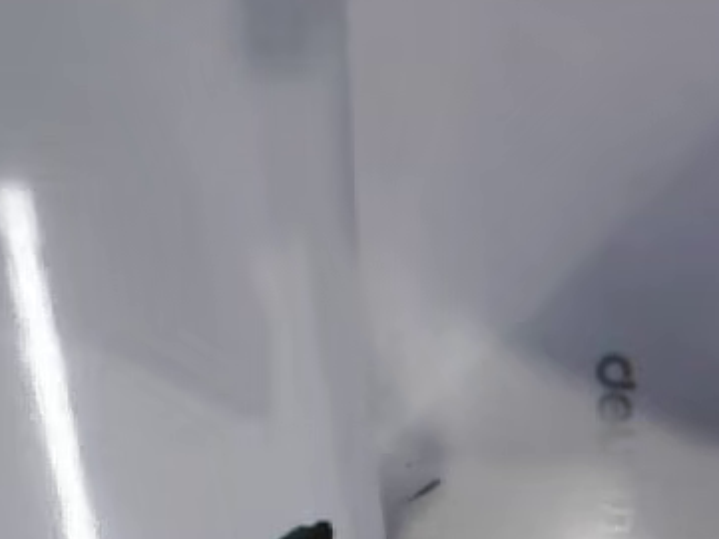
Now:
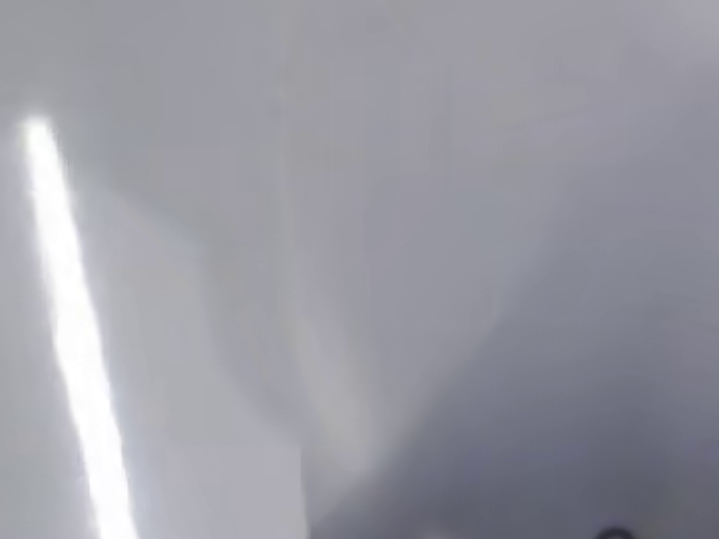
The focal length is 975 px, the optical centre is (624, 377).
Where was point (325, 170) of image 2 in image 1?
out of view
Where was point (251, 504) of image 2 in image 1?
[80, 438]
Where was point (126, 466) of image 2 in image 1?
out of view
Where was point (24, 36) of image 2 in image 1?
out of view
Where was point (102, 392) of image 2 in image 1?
out of view
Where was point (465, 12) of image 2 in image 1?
out of view
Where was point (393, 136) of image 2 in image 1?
out of view
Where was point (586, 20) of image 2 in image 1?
out of view
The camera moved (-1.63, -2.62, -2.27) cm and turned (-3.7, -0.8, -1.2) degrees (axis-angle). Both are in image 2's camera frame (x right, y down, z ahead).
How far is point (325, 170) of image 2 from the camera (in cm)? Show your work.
Same point in image 1: out of view, so can't triangulate
Depth by eye ≈ 8.3 cm
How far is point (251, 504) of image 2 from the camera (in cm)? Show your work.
Same point in image 1: (80, 438)
Lens distortion: small
Corrected for the turn = (80, 438) rotated by (3.7, 0.8, 1.2) degrees = (98, 364)
Shift in x = 98 − 251 = -153 px
Pixels from centre = 98 − 624 = -526 px
Depth = (focal length × move right − pixels from centre × move ahead) / shift = (975 × (-1.63) − (-526) × (-2.27)) / (-153) = (-1589.25 − 1194.02) / (-153) = -2783.27 / (-153) = 18.2 cm
